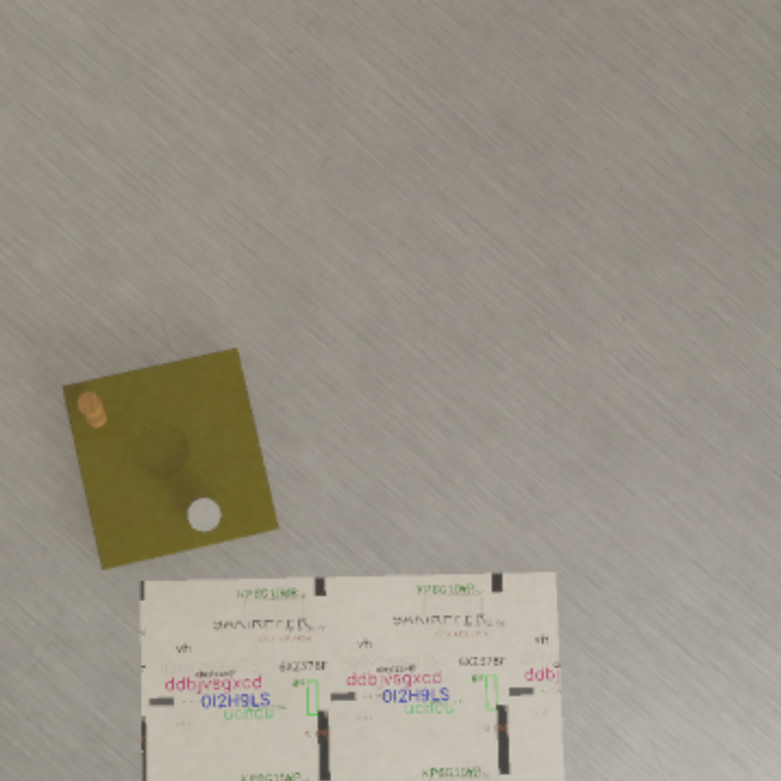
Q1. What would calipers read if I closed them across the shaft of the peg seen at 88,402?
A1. 10 mm

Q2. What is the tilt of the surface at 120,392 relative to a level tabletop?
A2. 0°

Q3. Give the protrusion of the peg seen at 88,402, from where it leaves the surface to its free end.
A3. 66 mm

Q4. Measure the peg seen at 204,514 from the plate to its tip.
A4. 8 mm

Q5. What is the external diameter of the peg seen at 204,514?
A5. 16 mm

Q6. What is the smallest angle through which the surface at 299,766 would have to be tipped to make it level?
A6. 0°

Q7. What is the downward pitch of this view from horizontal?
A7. 79°

